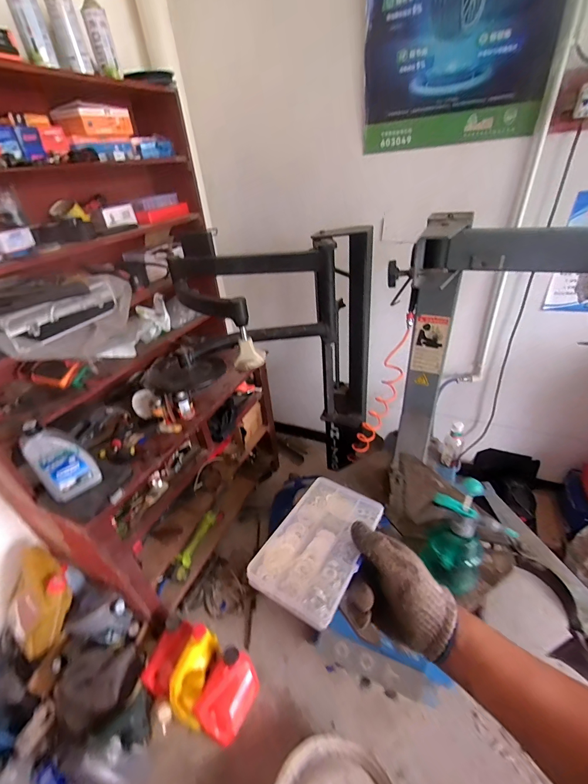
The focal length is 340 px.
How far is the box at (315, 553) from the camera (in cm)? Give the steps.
Opposite edges: (346, 487), (284, 608)
True size ≈ 16.4 cm
Size in the image = √((346 - 284)² + (608 - 487)²) = 136 px
Distance from the camera = focal length × true size / size in the image = 340 × 16.4 / 136 = 41.0 cm
